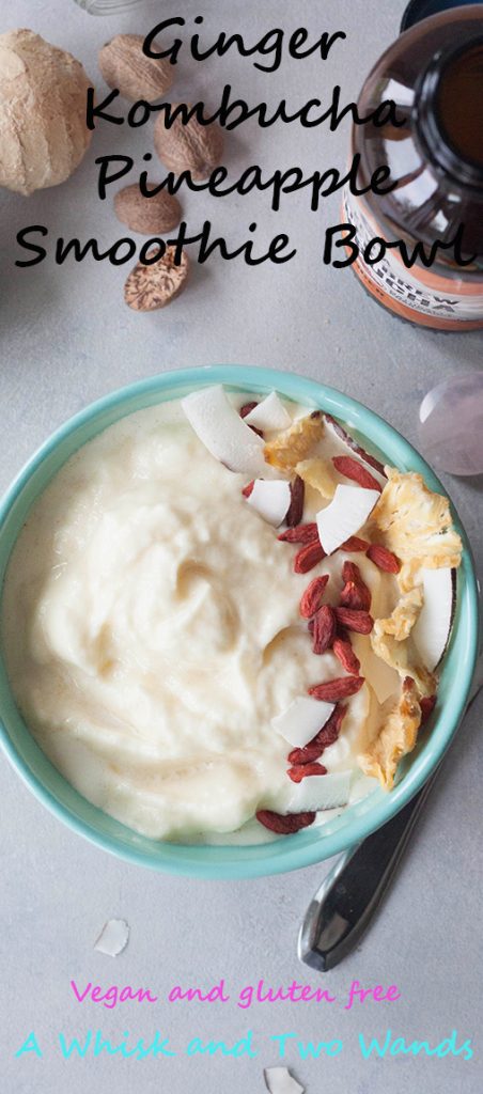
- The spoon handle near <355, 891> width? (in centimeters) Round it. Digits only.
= 2
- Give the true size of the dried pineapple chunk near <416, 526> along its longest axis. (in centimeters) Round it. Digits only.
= 3
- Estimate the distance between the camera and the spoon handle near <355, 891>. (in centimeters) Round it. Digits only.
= 55
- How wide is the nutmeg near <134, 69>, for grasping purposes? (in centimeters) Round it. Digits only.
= 2
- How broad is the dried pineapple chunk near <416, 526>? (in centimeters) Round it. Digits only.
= 2
